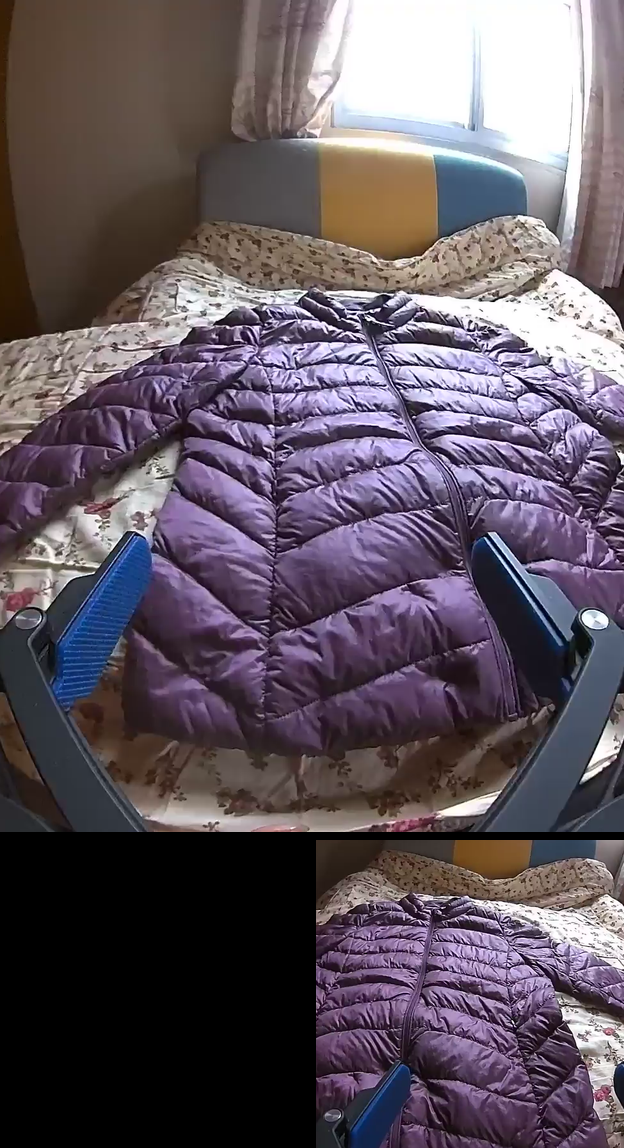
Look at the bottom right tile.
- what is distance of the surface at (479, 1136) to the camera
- Estimated at 7.8 in.
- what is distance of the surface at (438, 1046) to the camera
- Estimated at 10.1 in.
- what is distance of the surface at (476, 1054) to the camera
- Estimated at 10.2 in.
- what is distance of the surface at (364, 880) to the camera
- Estimated at 35.1 in.
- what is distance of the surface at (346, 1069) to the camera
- Estimated at 8.9 in.
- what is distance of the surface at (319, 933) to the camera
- Estimated at 17.5 in.
